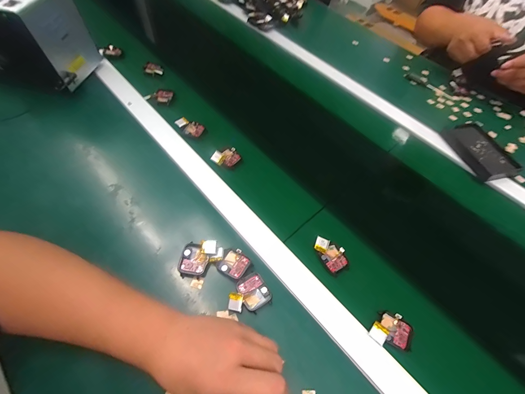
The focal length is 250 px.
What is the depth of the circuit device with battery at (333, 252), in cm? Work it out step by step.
Edges: (318, 235), (341, 271)
Physical size ≈ 6.2 cm
Apparent size = sqrt((341 - 318)^2 + (271 - 235)^2) = 43 px
Distance from the camera = focal length * physical size / apparent size = 250 * 6.2 / 43 = 36.0 cm
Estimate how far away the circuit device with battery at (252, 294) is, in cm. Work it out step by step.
Edges: (244, 276), (262, 307)
Physical size ≈ 4.5 cm
Apparent size = sqrt((262 - 244)^2 + (307 - 276)^2) = 36 px
Distance from the camera = focal length * physical size / apparent size = 250 * 4.5 / 36 = 31.2 cm
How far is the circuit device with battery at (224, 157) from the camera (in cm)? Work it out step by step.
Edges: (212, 161), (240, 155)
Physical size ≈ 5.1 cm
Apparent size = sqrt((240 - 212)^2 + (161 - 155)^2) = 29 px
Distance from the camera = focal length * physical size / apparent size = 250 * 5.1 / 29 = 44.0 cm
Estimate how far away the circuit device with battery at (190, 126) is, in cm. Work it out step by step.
Edges: (174, 122), (203, 132)
Physical size ≈ 5.8 cm
Apparent size = sqrt((203 - 174)^2 + (132 - 122)^2) = 31 px
Distance from the camera = focal length * physical size / apparent size = 250 * 5.8 / 31 = 46.8 cm
